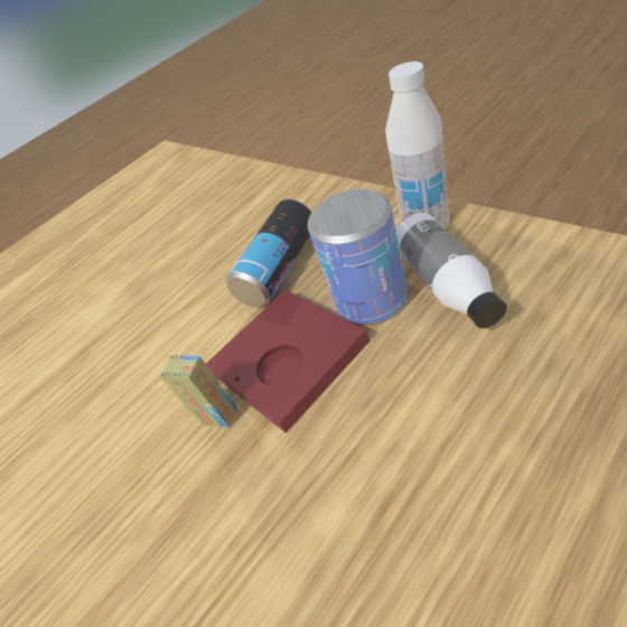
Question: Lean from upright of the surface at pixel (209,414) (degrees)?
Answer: 0

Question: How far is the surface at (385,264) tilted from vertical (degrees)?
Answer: 0

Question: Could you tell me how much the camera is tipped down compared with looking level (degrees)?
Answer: 44

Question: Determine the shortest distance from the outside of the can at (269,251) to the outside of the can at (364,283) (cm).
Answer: 6.2

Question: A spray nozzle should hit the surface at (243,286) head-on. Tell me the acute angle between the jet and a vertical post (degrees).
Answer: 90

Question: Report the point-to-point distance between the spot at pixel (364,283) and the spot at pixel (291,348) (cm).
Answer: 9.5

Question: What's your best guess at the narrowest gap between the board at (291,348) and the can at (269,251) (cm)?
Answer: 0.5

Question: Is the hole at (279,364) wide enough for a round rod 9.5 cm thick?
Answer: No

